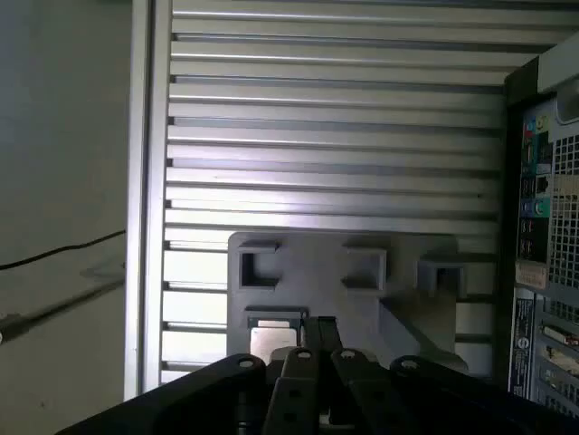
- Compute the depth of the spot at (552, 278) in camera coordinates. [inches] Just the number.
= 10.9
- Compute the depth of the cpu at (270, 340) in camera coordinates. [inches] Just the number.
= 12.8
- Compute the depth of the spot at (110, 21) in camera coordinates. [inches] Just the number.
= 46.1
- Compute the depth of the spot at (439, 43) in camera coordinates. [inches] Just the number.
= 13.1
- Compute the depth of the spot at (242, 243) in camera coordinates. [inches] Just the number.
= 13.3
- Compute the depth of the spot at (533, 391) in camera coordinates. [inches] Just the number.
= 12.6
